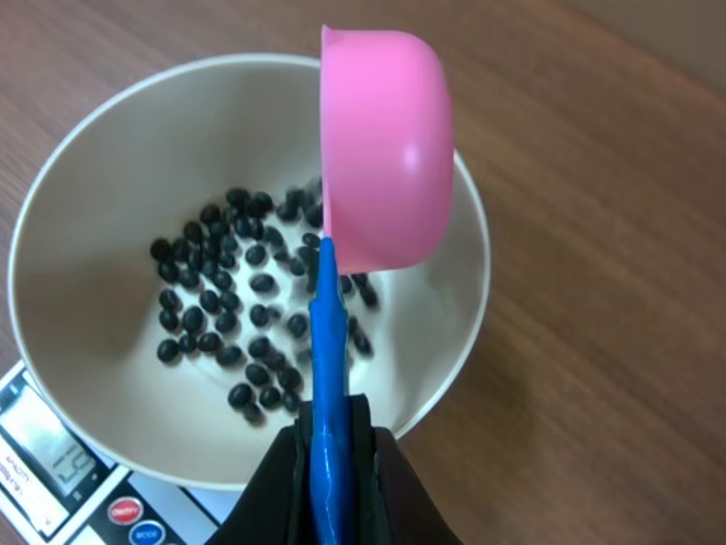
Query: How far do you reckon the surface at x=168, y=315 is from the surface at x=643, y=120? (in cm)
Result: Somewhere around 32.6 centimeters.
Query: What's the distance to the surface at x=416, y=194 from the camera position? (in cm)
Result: 12.3 centimeters, roughly.
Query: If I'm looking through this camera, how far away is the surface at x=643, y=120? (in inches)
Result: 13.3 inches, roughly.
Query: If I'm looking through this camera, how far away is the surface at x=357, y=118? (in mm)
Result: 118 millimeters or so.
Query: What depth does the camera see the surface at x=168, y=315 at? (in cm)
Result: 21.7 centimeters.
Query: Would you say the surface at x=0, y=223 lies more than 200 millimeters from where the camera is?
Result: Yes.
